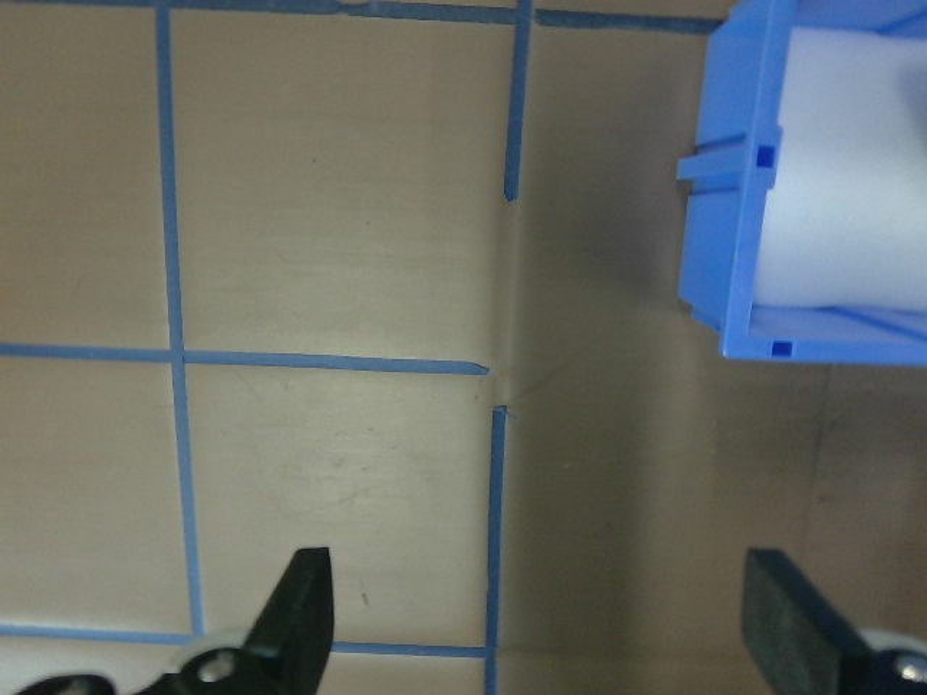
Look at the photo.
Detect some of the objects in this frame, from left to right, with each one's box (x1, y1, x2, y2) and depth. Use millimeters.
1. blue plastic bin: [678, 0, 927, 365]; 354 mm
2. white foam sheet: [755, 28, 927, 311]; 447 mm

